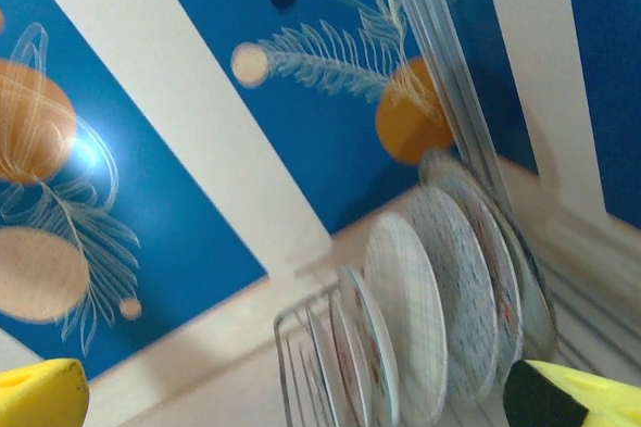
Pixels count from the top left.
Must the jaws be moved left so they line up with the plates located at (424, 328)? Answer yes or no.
no
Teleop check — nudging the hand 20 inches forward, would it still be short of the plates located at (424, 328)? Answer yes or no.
no
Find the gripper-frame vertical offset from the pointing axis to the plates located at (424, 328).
8.9 inches down
